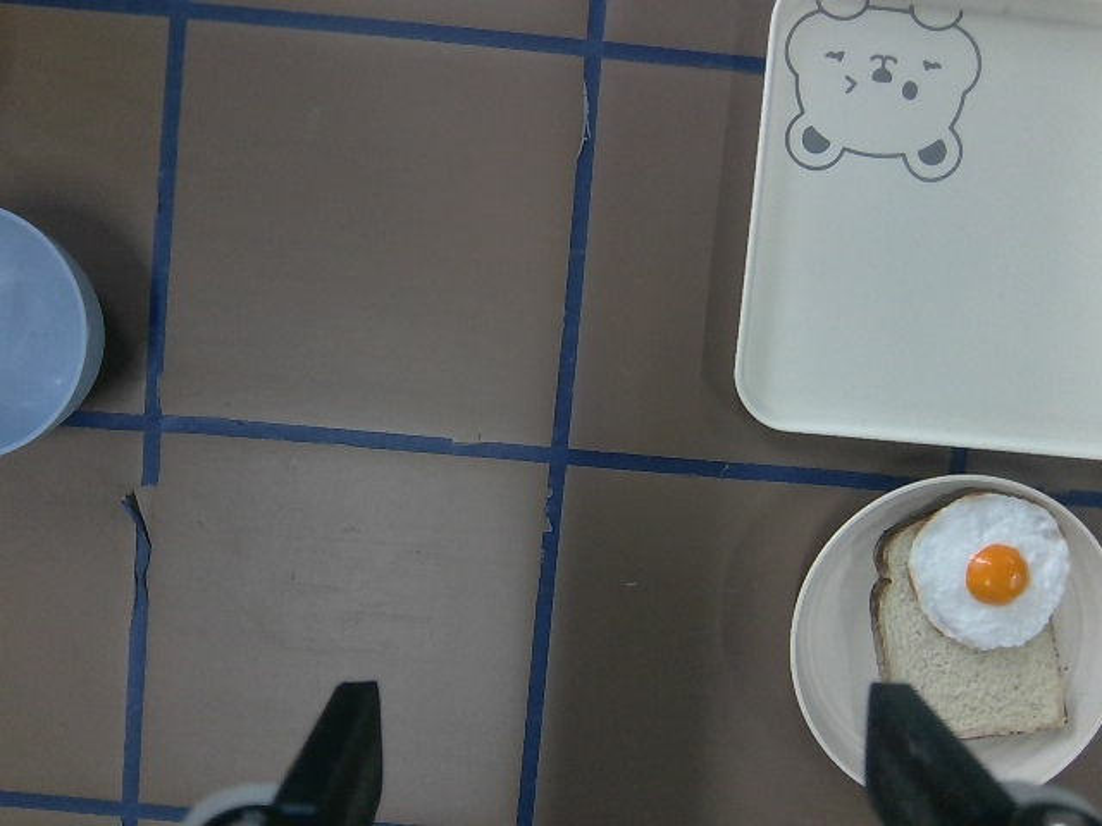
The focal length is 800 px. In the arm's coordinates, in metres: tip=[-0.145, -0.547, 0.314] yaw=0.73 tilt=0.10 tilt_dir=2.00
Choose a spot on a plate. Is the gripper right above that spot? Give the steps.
Plate: pixel (832, 653)
Going straight down, the gripper lands at: (565, 505)
Gap right in the picture: about 0.159 m
Gap up in the picture: about -0.092 m
Picture right, in the arm's axes = (cos(yaw), sin(yaw)) = (cos(0.73), sin(0.73)) = (0.745, 0.667)
Picture up, in the arm's axes = (-sin(yaw), cos(yaw)) = (-0.667, 0.745)
Move = gap right * picture right + gap up * picture up = 0.159 * (0.745, 0.667) + (-0.092) * (-0.667, 0.745) = (0.180, 0.038) m
New position = tip + move = (-0.145, -0.547) + (0.180, 0.038) = (0.035, -0.509) m
Distance to move = sqrt(0.180^2 + 0.038^2) = 0.184 m
Lined up (within 0.02 m)? 0.184 >= 0.02, so no
